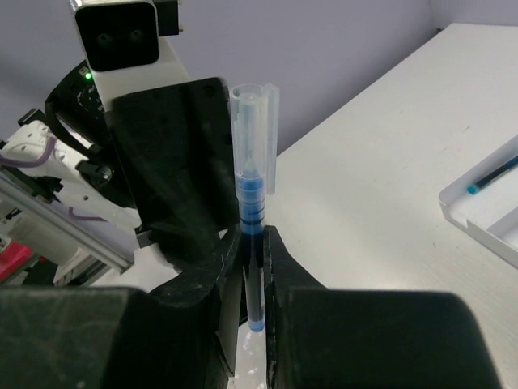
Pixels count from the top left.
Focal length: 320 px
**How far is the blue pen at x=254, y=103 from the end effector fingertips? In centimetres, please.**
7.2

